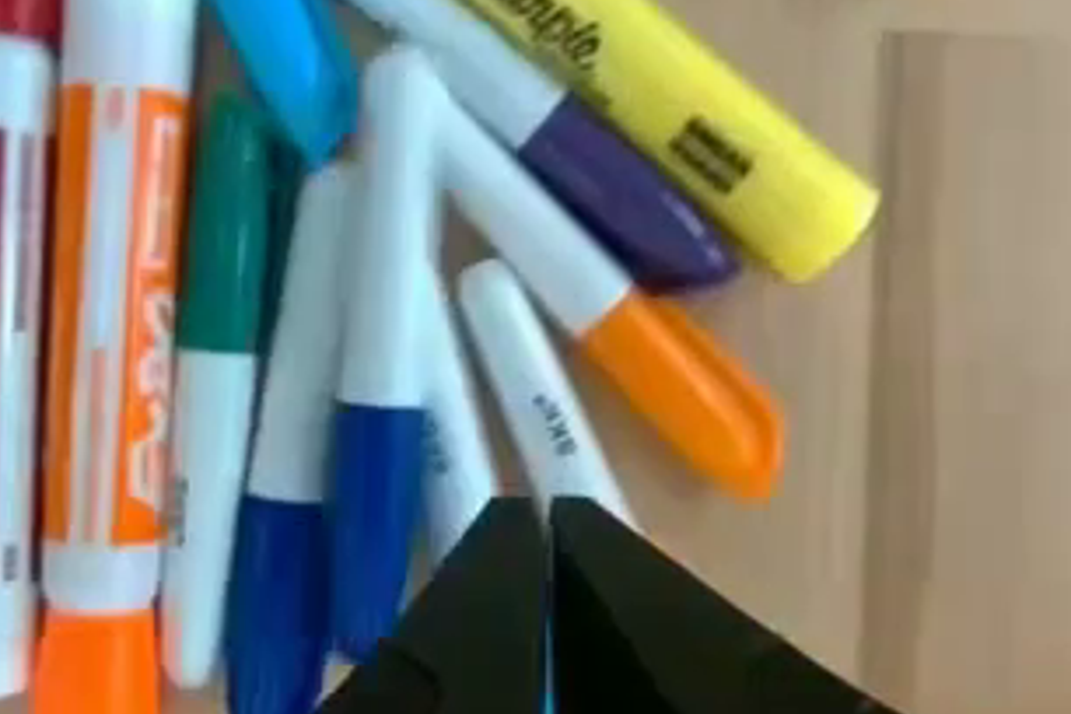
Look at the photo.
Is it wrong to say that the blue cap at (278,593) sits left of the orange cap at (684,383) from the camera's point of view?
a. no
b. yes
a. no
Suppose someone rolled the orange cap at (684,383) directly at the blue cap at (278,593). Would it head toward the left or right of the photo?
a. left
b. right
a. left
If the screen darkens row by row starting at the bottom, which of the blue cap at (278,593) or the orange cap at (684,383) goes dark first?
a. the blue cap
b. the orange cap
a. the blue cap
